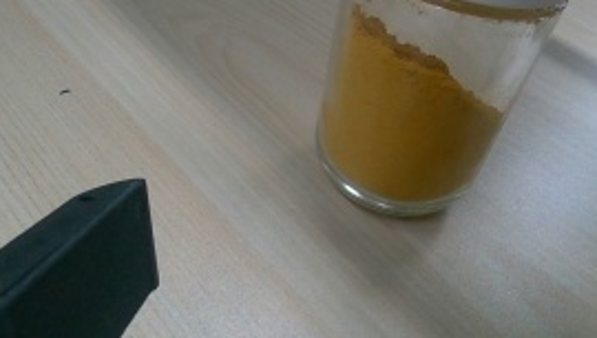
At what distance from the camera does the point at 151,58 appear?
0.184 m

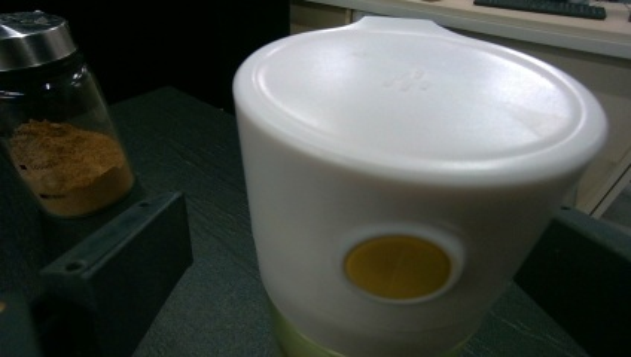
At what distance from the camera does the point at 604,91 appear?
1.079 m

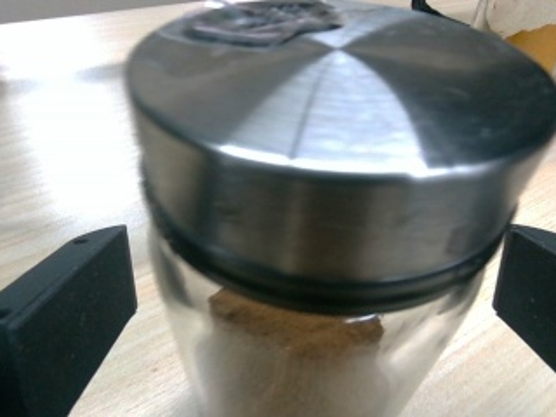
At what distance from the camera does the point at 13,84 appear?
0.282 m

